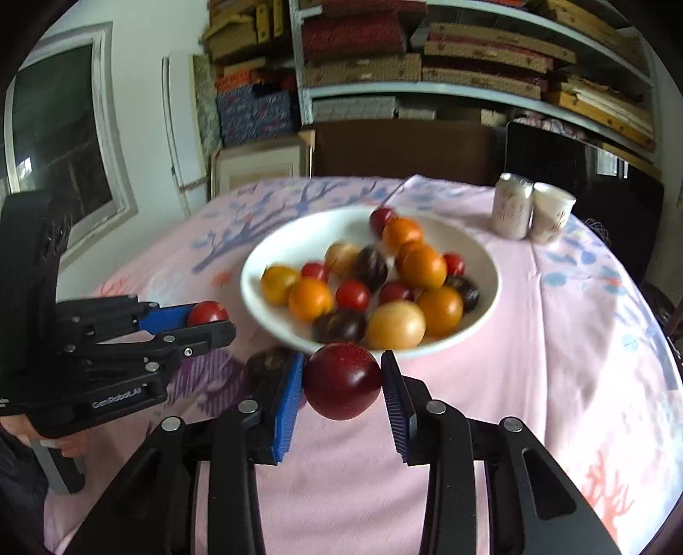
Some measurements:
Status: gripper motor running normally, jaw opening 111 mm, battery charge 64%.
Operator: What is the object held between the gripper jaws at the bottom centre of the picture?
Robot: It is a round, dark red fruit that resembles a plum.
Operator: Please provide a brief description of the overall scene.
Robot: A table covered with a pink patterned cloth holds a white dish of assorted round fruits, with a can and a cup behind it. Two black grippers with blue pads are each holding a red, round item in the foreground. Shelves stacked with boxes and other items stand in the background.
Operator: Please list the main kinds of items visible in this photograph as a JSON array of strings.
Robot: ["robotic grippers", "round fruits", "white dish", "patterned tablecloth", "can", "cup", "shelves", "stacked boxes", "window"]
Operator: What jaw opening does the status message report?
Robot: The status message reports a jaw opening of 111 mm.
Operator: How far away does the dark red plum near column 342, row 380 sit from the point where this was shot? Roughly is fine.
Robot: I'd estimate 0.11 meters.
